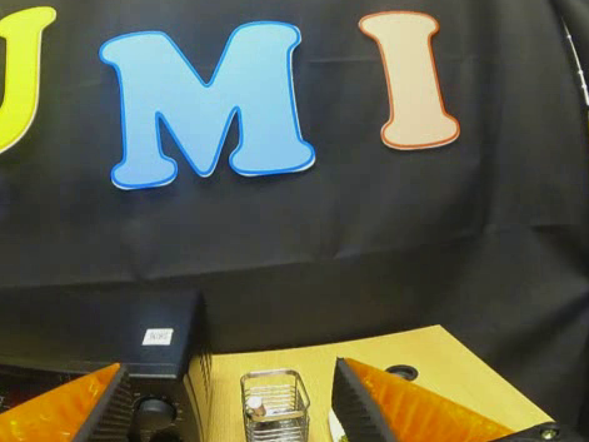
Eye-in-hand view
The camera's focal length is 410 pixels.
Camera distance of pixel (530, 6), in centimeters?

63.7 centimeters.

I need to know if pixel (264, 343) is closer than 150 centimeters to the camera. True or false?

True.

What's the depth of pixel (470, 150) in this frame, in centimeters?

69.4 centimeters.

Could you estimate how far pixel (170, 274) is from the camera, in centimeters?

63.9 centimeters.

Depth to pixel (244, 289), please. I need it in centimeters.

66.3 centimeters.

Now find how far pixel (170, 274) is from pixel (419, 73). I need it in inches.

23.4 inches.

